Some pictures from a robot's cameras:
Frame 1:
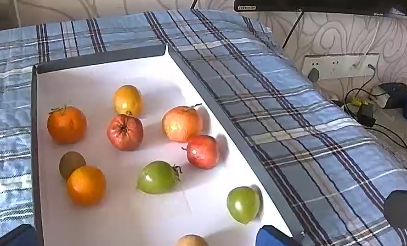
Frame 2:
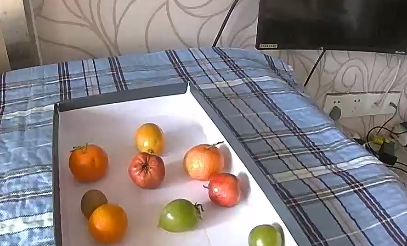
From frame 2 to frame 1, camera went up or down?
down
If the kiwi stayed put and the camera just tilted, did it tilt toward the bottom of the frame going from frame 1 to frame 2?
no
